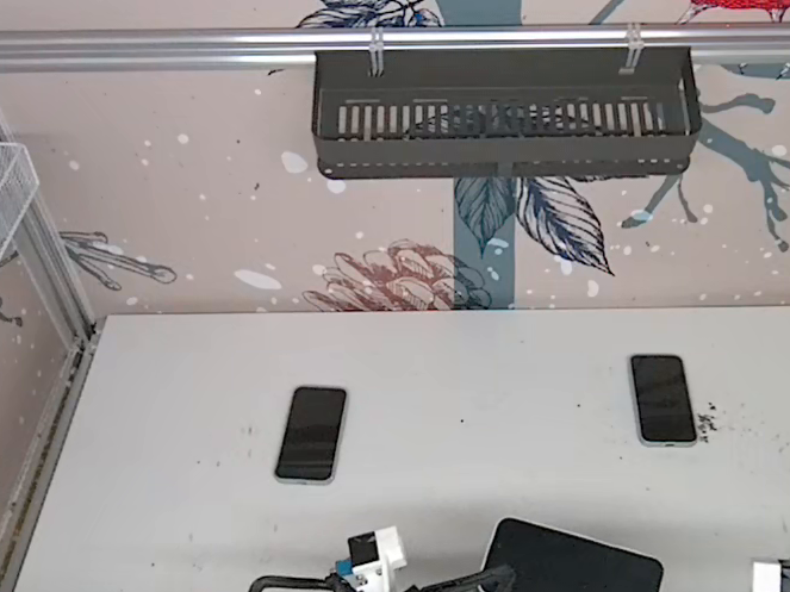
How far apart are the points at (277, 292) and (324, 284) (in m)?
0.07
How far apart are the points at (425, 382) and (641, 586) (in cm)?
51.2
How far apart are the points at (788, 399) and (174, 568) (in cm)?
80.1
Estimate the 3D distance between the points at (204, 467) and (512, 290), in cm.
50.5
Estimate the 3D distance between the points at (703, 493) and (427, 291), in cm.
48.4
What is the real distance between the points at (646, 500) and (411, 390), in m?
0.34
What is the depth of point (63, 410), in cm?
122.1
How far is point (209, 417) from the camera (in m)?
1.14
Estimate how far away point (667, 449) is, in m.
1.09
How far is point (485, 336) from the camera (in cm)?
126.1
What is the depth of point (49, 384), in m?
1.24
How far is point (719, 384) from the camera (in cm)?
116.6
